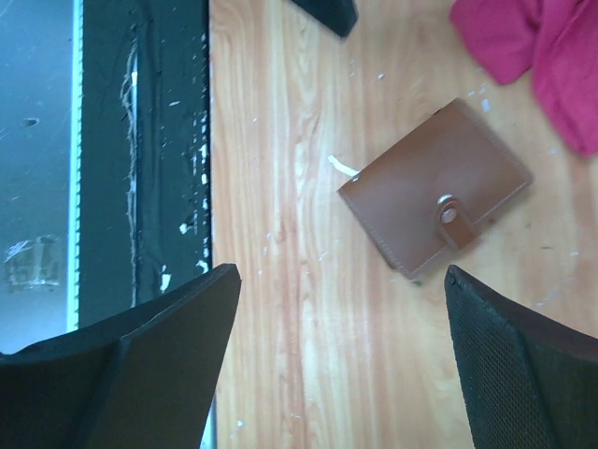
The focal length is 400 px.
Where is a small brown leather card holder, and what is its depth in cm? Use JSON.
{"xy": [424, 195], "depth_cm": 26.6}
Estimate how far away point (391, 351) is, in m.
0.276
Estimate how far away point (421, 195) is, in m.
0.266
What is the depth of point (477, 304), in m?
0.108
